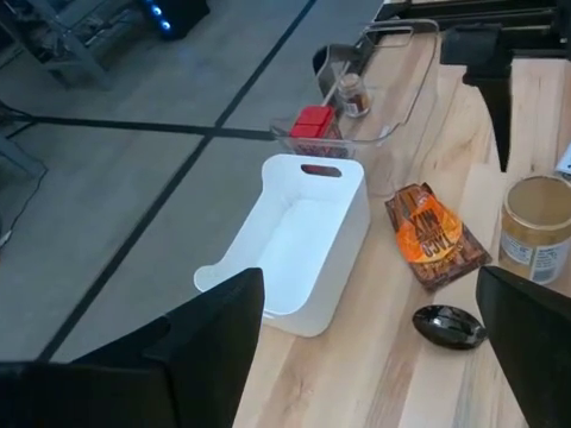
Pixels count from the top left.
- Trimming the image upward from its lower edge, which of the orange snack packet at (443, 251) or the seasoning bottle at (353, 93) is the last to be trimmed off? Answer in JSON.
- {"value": "the seasoning bottle"}
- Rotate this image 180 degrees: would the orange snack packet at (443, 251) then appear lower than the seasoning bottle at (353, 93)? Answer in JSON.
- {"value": "no"}
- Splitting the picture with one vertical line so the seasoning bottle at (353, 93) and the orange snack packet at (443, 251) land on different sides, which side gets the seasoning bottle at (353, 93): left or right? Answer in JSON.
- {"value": "left"}
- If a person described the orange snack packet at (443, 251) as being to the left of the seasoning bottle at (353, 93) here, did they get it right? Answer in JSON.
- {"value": "no"}
